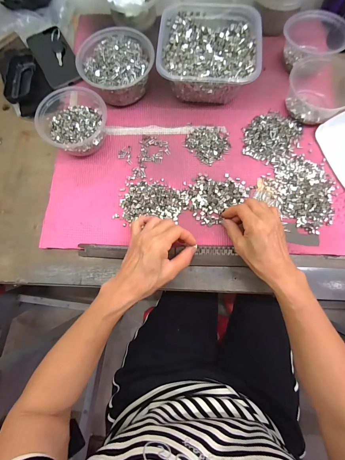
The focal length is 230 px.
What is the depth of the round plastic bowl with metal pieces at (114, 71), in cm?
43.9
